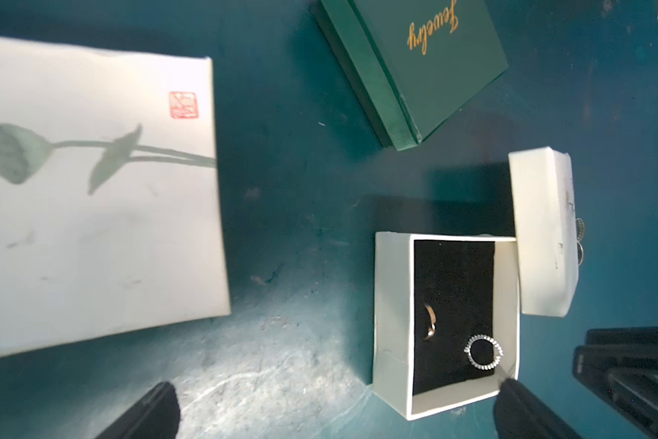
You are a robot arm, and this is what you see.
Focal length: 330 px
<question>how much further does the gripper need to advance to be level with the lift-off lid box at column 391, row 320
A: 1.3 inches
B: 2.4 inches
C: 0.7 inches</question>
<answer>B</answer>
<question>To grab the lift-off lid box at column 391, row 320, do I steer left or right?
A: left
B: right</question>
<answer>B</answer>
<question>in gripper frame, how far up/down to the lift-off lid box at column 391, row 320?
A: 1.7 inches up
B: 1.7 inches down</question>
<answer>B</answer>
